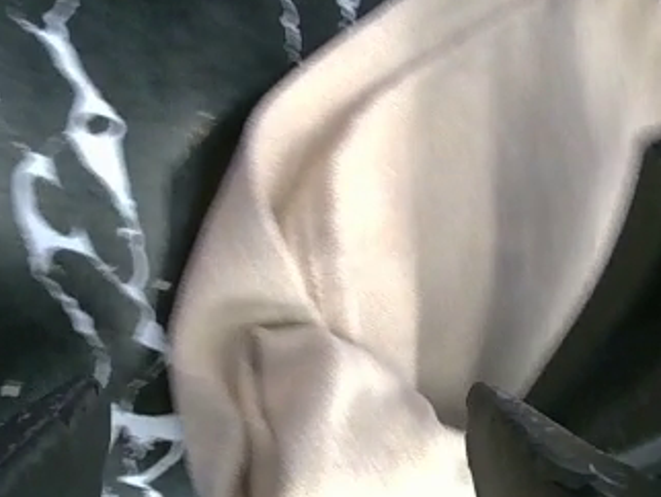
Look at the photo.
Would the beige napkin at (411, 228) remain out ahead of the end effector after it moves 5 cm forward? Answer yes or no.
yes
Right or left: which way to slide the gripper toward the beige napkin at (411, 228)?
right
